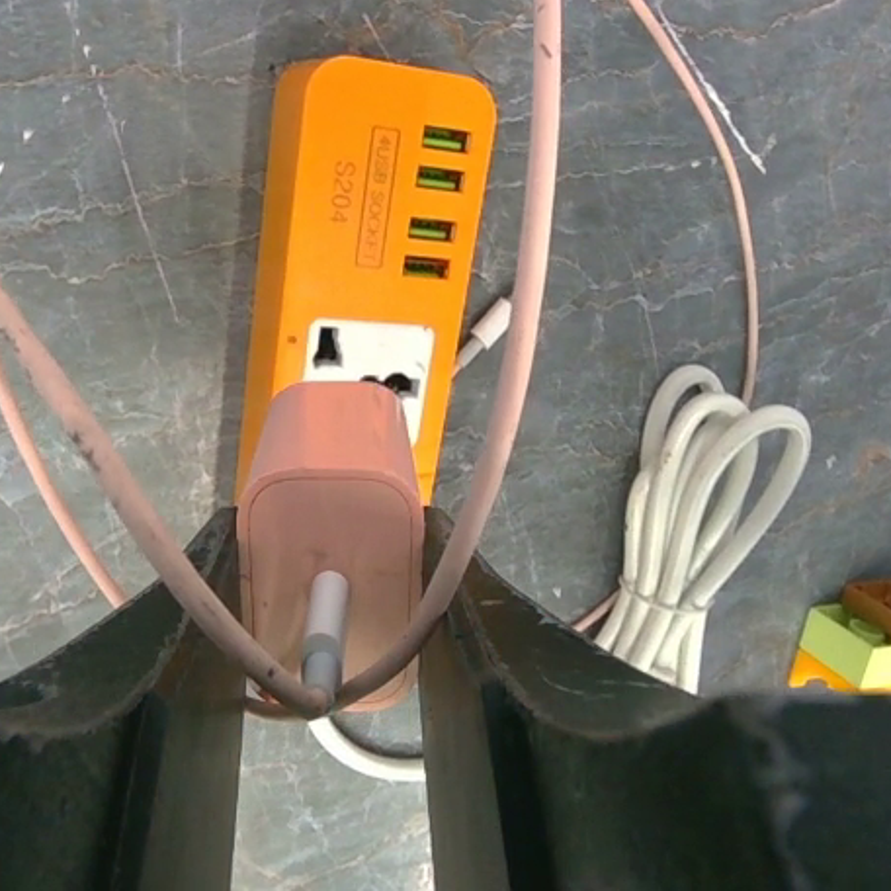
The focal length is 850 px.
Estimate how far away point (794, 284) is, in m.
0.29
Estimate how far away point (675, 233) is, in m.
0.27
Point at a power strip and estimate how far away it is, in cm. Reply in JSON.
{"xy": [380, 149], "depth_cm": 19.8}
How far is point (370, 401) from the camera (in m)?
0.15
